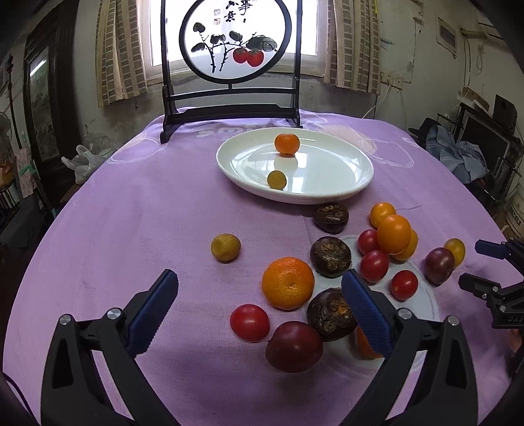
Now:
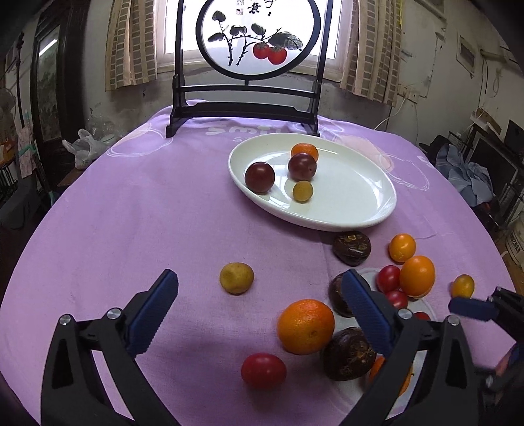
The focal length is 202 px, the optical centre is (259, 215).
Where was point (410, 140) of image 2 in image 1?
[397, 125]
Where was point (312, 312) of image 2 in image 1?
[291, 267]
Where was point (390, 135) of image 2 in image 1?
[374, 121]
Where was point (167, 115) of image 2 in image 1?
[160, 124]
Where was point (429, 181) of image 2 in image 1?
[413, 159]
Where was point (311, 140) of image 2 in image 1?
[292, 130]
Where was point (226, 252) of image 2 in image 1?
[217, 230]
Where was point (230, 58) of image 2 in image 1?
[213, 65]
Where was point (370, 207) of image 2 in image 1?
[348, 181]
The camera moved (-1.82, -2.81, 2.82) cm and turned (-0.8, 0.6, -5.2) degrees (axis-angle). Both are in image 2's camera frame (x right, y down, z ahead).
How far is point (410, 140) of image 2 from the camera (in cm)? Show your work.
Same point in image 1: (397, 125)
Lens distortion: too large to triangulate
Depth by eye ≈ 101.4 cm
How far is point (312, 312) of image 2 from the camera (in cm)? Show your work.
Same point in image 1: (291, 267)
Lens distortion: too large to triangulate
Depth by eye ≈ 12.6 cm
